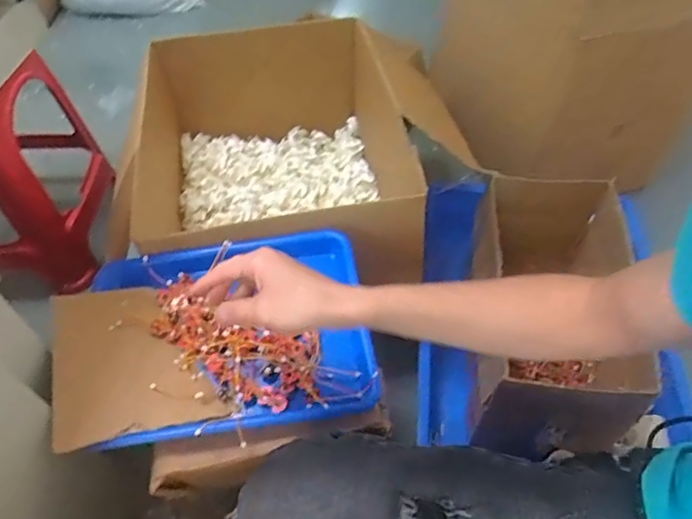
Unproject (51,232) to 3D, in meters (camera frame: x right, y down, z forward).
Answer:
(-0.577, -0.053, 1.023)

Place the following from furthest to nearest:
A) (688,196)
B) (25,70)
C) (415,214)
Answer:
(688,196) → (25,70) → (415,214)

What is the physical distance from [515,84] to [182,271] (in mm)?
946

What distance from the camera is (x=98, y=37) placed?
1784 mm

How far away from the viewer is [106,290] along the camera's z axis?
2.197 feet

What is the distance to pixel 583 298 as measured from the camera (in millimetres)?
445

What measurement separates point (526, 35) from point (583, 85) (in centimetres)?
20.7

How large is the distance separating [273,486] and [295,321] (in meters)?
0.13

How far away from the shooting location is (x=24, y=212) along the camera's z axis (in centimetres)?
97.5

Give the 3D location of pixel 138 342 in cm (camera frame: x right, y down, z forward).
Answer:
(-24.7, 9.9, 62.6)

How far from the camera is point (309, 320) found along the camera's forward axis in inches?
17.75

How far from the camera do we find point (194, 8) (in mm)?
1864

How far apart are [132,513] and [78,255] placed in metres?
0.56

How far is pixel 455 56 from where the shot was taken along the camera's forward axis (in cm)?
131.5

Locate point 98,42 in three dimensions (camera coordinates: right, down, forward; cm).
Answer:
(-84.7, -74.2, 179.0)

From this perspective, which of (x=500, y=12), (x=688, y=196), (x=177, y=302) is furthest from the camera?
(x=688, y=196)

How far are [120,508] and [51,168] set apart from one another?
1112mm

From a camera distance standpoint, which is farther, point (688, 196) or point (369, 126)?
point (688, 196)

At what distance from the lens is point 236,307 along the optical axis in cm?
46.3

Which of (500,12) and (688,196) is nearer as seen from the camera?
(500,12)

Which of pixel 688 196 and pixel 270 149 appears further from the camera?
pixel 688 196

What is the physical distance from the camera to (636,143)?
1443 mm

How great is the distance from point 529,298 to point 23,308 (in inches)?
40.73
